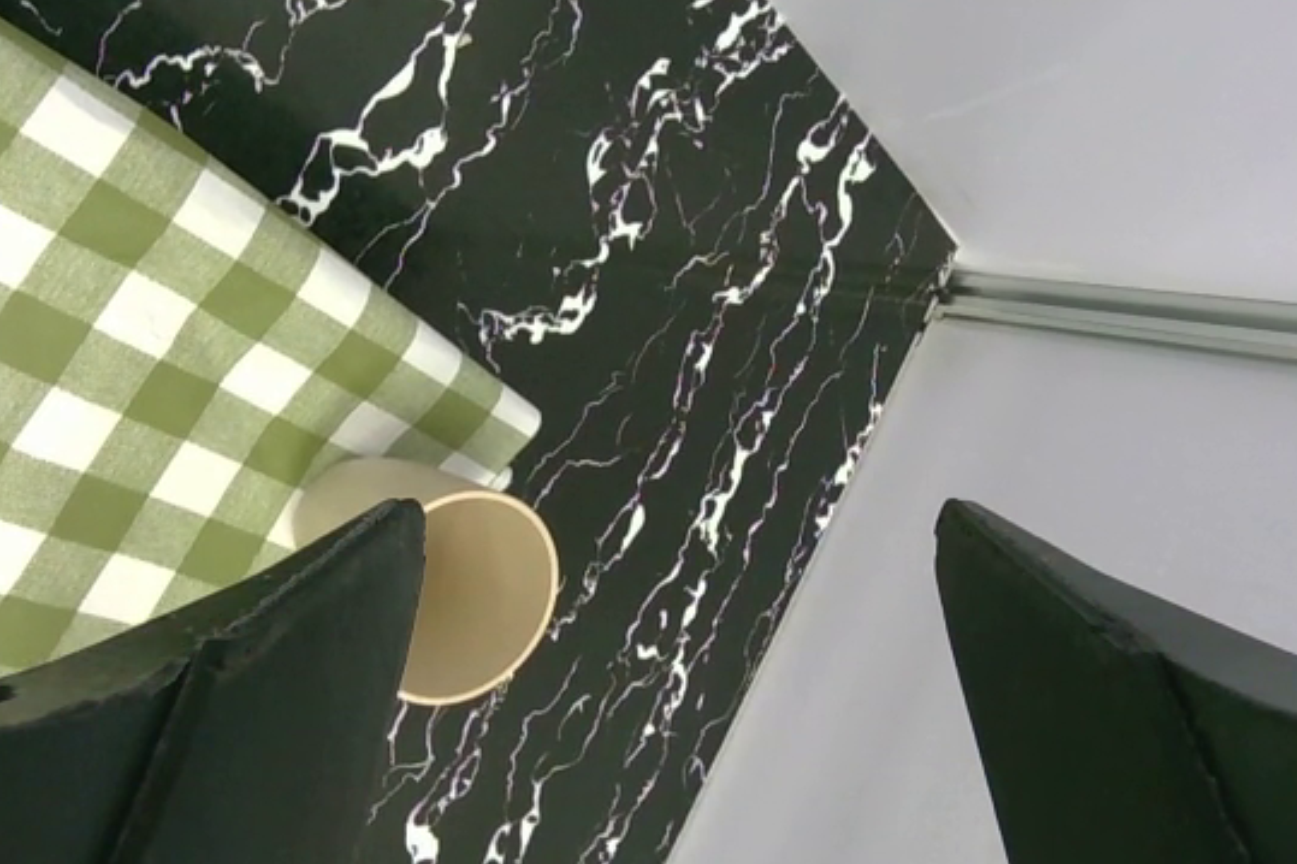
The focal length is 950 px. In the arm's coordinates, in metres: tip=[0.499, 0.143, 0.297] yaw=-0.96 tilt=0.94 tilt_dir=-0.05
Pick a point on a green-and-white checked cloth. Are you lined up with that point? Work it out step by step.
Green-and-white checked cloth: pixel (143, 357)
Where the gripper would land if it went straight down: (217, 348)
Error right in the picture: about -0.025 m
Error up in the picture: about -0.001 m
Picture right, in the arm's axes = (cos(yaw), sin(yaw)) = (cos(-0.96), sin(-0.96)) = (0.574, -0.819)
Picture up, in the arm's axes = (-sin(yaw), cos(yaw)) = (0.819, 0.574)
Move = error right * picture right + error up * picture up = -0.025 * (0.574, -0.819) + (-0.001) * (0.819, 0.574) = (-0.015, 0.020) m
Goal = tip + move = (0.499, 0.143) + (-0.015, 0.020) = (0.484, 0.163) m
Length of the move = sqrt((-0.015)^2 + 0.020^2) = 0.025 m
Lined up (within 0.02 m)? 0.025 >= 0.02, so no
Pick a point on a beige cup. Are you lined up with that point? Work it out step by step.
Beige cup: pixel (492, 561)
Where the gripper would land if it went straight down: (217, 348)
Error right in the picture: about 0.078 m
Error up in the picture: about -0.086 m
Picture right, in the arm's axes = (cos(yaw), sin(yaw)) = (cos(-0.96), sin(-0.96)) = (0.574, -0.819)
Picture up, in the arm's axes = (-sin(yaw), cos(yaw)) = (0.819, 0.574)
Move = error right * picture right + error up * picture up = 0.078 * (0.574, -0.819) + (-0.086) * (0.819, 0.574) = (-0.026, -0.113) m
Goal = tip + move = (0.499, 0.143) + (-0.026, -0.113) = (0.473, 0.030) m
Length of the move = sqrt((-0.026)^2 + (-0.113)^2) = 0.116 m
Lined up (within 0.02 m)? 0.116 >= 0.02, so no
